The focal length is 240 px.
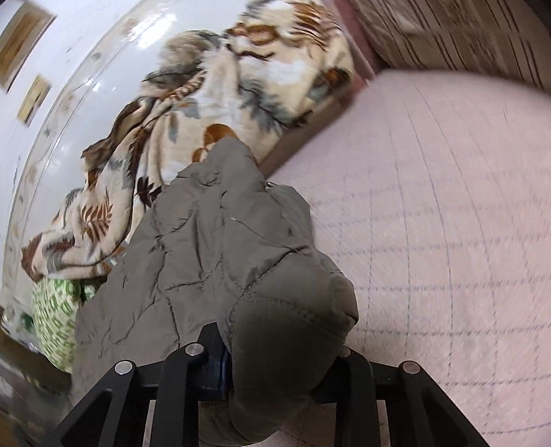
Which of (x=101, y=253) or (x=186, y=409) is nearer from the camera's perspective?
(x=186, y=409)

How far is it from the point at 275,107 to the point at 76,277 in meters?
0.552

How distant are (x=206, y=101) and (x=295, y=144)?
17.9 cm

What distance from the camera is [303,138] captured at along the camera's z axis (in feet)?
1.347

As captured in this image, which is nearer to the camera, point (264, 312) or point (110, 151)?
point (264, 312)

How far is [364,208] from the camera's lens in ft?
0.763

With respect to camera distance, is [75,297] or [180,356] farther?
[75,297]

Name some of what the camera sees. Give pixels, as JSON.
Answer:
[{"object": "white wall", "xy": [56, 104]}]

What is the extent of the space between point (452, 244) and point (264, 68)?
406 millimetres

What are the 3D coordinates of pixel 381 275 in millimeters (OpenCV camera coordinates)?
(88, 41, 178)

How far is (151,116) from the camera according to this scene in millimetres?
416

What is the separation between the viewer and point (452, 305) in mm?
124

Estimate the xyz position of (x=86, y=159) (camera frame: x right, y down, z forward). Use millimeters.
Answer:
(-506, -187, 479)

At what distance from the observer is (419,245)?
0.169 m

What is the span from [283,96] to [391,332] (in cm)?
35.6

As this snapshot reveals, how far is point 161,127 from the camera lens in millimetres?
408

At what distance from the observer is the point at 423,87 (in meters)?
0.288

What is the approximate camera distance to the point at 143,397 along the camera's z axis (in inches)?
2.16
